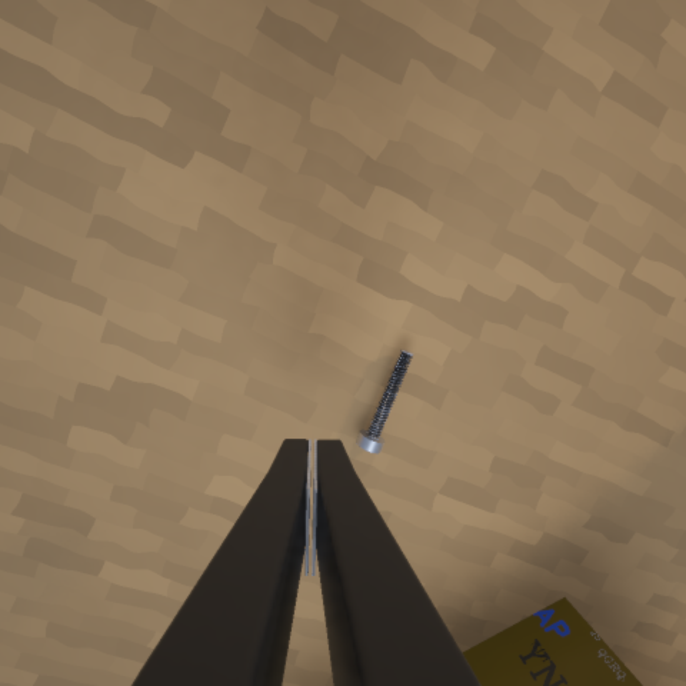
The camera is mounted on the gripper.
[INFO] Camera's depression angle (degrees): 75
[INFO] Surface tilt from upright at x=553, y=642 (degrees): 0
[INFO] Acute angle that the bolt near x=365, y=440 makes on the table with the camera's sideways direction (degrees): 68
